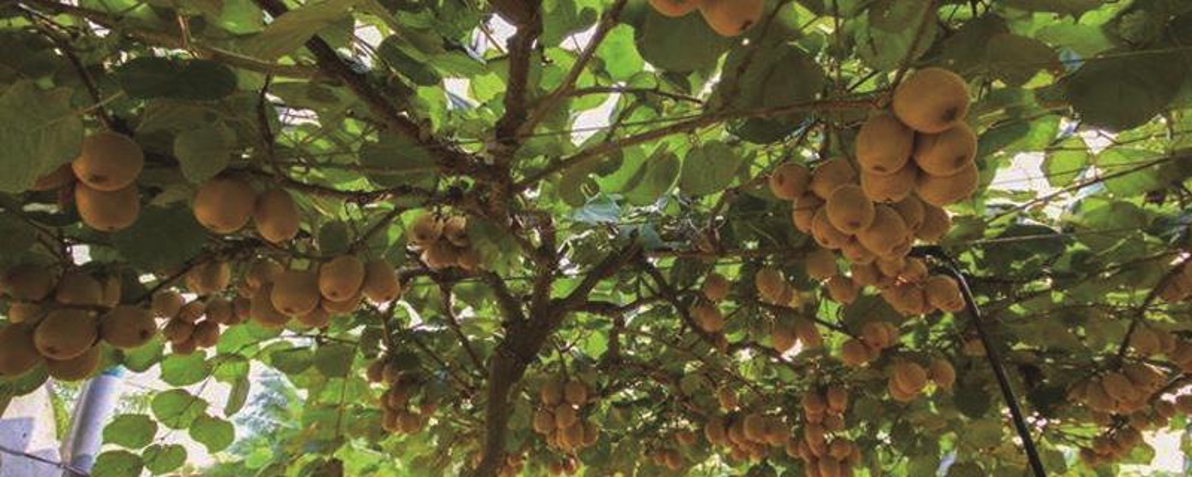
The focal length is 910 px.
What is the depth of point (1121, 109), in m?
0.708
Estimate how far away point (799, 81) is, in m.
0.731
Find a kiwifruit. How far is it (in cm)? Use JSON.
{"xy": [108, 161], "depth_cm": 66.9}
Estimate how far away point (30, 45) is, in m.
0.691
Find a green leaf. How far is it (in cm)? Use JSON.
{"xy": [176, 79], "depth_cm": 65.4}
